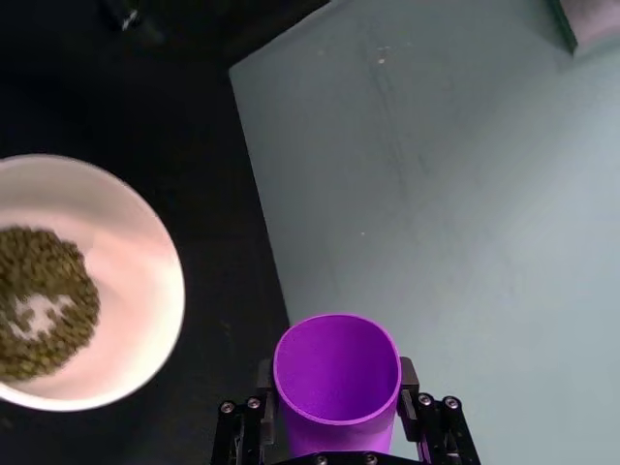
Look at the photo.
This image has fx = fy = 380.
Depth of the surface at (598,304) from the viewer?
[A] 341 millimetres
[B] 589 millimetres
B
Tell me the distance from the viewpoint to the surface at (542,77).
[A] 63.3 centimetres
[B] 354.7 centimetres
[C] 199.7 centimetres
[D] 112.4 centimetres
A
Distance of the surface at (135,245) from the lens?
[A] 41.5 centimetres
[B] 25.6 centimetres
B
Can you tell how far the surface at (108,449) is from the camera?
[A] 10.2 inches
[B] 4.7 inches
A
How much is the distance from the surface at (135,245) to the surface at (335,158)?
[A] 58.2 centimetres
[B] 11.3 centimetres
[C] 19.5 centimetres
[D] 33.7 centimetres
A
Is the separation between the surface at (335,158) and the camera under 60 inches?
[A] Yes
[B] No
A
